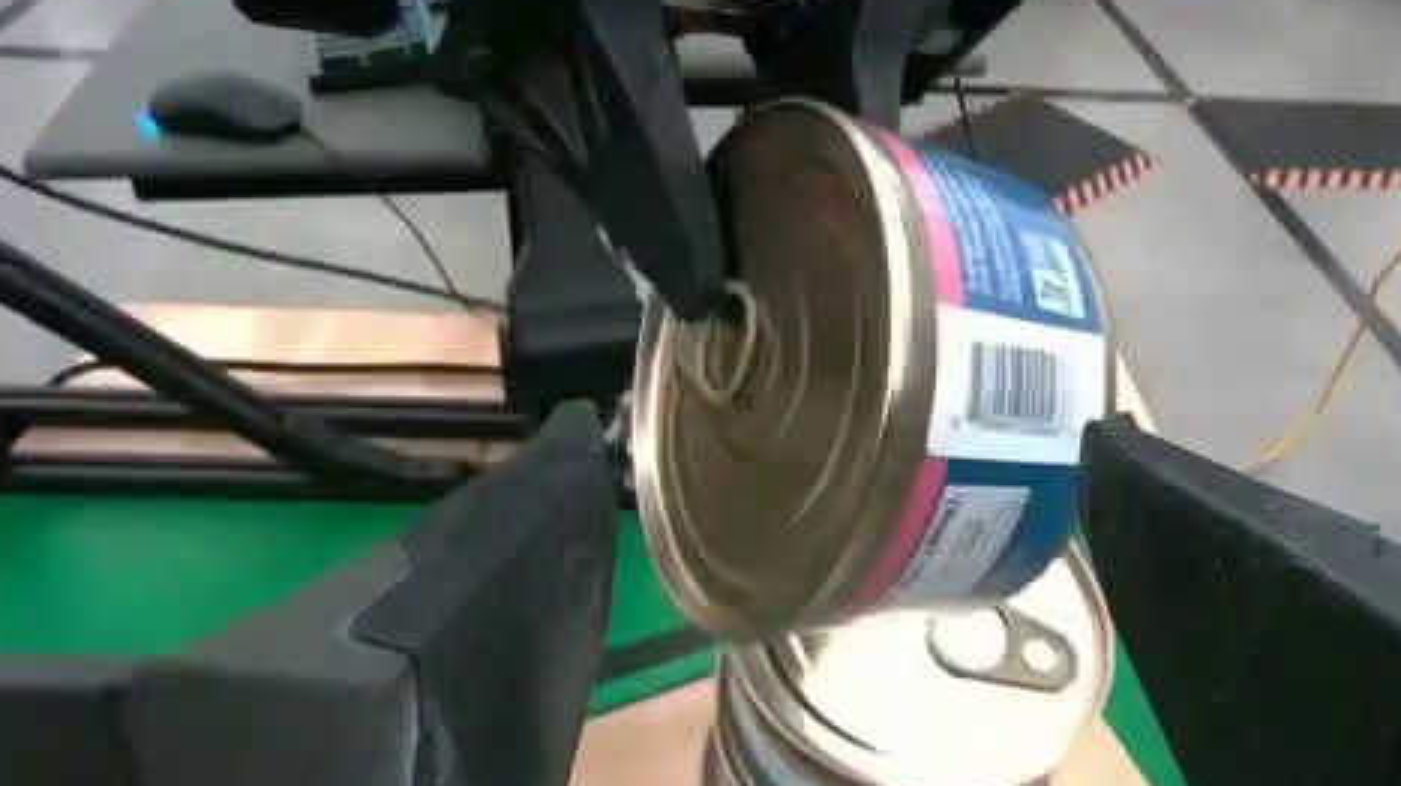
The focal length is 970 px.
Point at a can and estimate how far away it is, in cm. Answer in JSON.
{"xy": [859, 418], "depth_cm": 13.6}
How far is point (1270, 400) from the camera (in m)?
1.90
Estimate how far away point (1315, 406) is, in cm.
188.3
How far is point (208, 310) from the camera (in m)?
0.71
